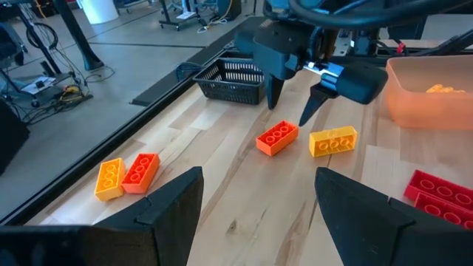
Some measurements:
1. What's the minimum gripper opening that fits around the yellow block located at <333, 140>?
1.5 in.
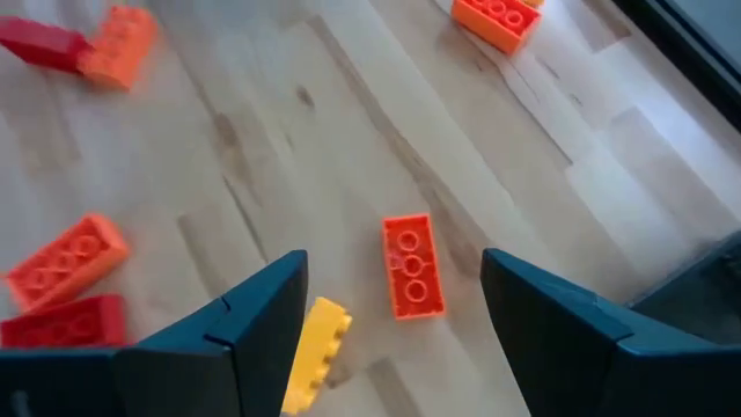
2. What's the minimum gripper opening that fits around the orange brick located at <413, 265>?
1.2 in.
